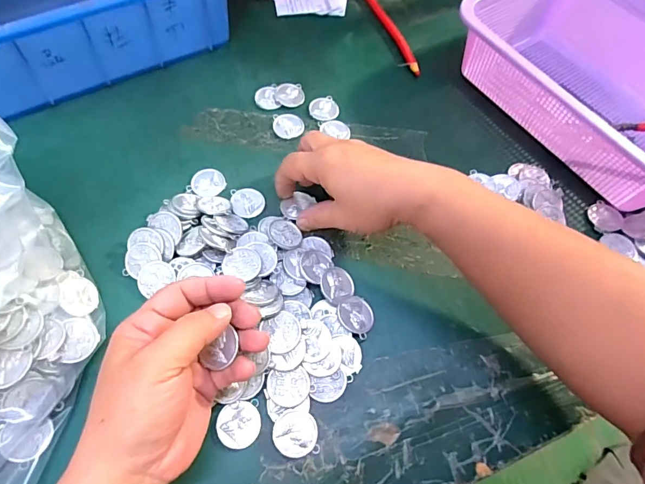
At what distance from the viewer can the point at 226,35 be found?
425 mm

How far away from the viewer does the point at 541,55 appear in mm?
486

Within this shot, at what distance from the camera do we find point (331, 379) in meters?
0.290

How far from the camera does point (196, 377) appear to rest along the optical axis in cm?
24.5

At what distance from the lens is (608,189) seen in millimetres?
382

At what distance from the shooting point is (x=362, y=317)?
1.032ft

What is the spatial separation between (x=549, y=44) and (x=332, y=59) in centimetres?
24.8

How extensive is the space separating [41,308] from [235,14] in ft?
1.197

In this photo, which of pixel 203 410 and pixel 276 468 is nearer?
pixel 203 410

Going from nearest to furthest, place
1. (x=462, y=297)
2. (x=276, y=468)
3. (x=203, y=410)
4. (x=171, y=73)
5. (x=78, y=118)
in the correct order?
(x=203, y=410) → (x=276, y=468) → (x=462, y=297) → (x=78, y=118) → (x=171, y=73)

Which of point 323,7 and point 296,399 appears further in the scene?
point 323,7

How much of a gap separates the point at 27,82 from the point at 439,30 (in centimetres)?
42.9

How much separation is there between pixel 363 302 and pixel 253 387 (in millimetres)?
105

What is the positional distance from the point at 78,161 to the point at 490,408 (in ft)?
1.271

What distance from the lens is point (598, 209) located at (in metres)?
0.388

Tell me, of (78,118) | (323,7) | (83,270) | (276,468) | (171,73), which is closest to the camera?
(276,468)

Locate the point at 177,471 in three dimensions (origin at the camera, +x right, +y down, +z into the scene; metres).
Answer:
(-0.077, 0.121, 0.211)

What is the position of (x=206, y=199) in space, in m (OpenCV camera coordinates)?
(-0.099, -0.036, 0.344)

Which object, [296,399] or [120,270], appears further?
[120,270]

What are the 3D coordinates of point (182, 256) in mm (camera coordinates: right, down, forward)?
(-110, 12, 315)

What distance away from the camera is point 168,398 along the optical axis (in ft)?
0.644

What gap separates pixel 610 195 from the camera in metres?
0.383

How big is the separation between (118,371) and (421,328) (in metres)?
0.216
